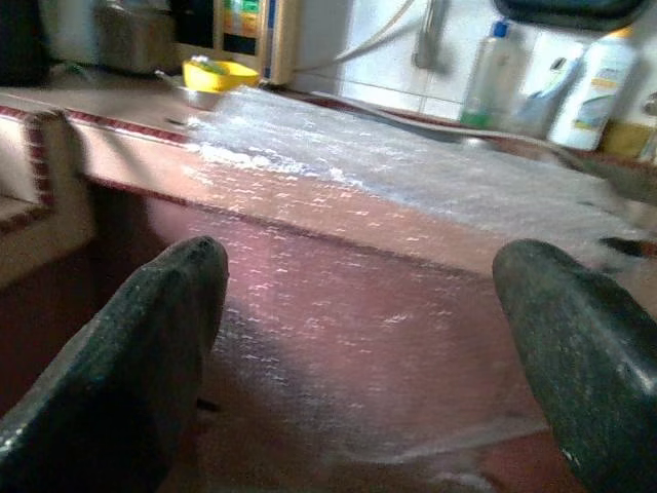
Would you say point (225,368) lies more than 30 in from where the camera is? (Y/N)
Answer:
N.
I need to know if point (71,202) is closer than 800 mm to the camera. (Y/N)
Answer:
Y.
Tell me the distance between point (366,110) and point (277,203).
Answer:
Around 48.3 cm.
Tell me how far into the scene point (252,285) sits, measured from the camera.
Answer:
Around 49.8 cm.
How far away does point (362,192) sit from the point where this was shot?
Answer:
Around 42.4 cm.
